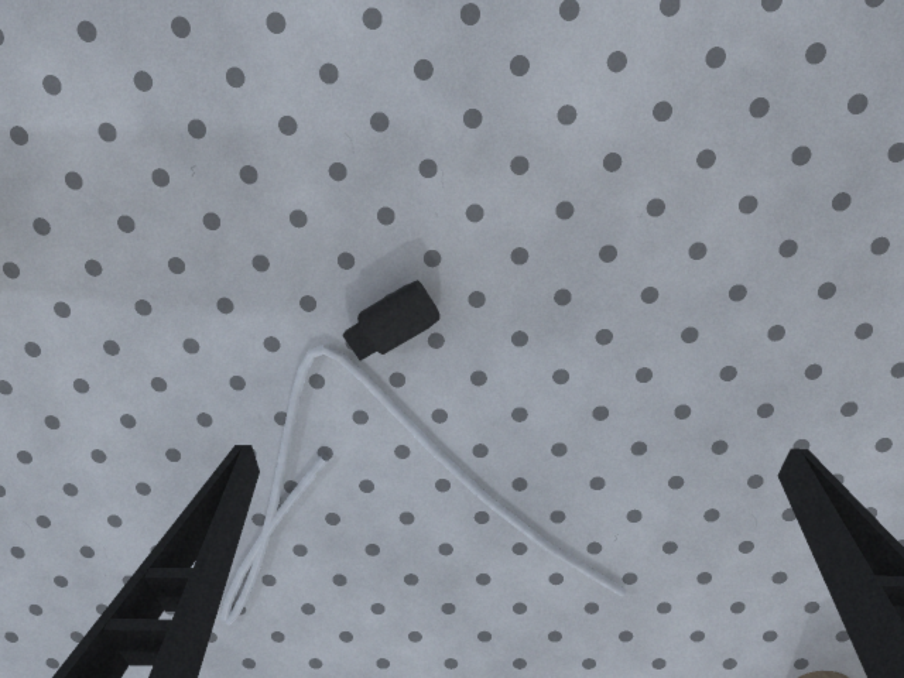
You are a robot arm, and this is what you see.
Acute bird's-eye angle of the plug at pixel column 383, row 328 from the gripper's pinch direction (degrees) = 31
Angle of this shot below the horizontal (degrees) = 71
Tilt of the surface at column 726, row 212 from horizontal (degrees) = 0
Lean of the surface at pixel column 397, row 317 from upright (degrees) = 90
